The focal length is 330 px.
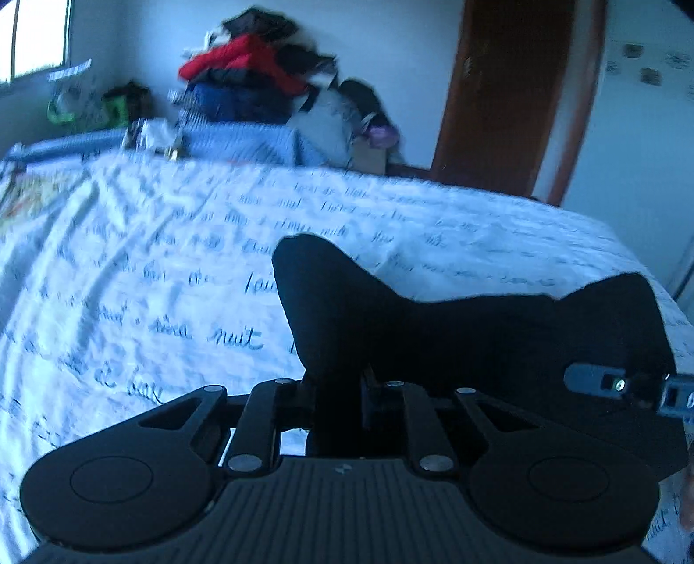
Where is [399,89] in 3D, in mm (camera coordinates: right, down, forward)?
(370, -1346, 1974)

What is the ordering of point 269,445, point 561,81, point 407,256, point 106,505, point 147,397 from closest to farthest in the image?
1. point 106,505
2. point 269,445
3. point 147,397
4. point 407,256
5. point 561,81

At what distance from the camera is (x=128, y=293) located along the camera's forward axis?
0.268 meters

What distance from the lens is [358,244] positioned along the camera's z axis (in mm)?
386

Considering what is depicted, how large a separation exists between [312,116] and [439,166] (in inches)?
41.93

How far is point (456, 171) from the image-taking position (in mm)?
2263

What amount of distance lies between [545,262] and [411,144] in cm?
205.3

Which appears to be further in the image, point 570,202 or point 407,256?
point 570,202

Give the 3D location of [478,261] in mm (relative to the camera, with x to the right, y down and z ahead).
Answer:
(166, -26, 390)

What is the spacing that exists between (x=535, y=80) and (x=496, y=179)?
0.888 m

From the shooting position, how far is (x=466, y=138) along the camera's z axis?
2.116 m

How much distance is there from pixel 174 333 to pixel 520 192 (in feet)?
8.838

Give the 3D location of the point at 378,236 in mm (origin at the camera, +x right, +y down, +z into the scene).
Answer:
(40, -58, 407)

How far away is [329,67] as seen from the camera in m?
1.759

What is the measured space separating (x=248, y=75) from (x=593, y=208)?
1.673 m

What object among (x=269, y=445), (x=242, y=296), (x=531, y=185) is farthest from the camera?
(x=531, y=185)

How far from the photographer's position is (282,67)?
4.859 ft

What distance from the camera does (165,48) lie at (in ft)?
5.633

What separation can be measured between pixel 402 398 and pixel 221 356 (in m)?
0.182

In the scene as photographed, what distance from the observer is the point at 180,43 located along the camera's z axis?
1.708 metres

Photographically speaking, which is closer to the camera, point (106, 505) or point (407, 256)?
point (106, 505)

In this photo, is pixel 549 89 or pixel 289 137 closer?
pixel 289 137

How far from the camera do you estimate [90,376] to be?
0.623ft
